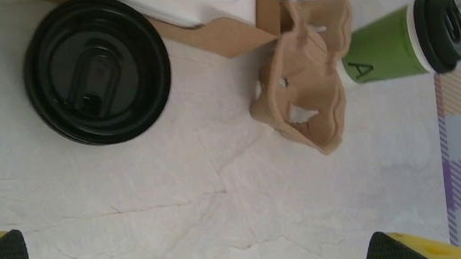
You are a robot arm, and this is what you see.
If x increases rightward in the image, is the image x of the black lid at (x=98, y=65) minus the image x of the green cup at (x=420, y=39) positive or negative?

Negative

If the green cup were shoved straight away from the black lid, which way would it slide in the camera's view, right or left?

Right

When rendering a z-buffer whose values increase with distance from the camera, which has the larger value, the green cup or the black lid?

The green cup

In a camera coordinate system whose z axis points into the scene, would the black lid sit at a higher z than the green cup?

No

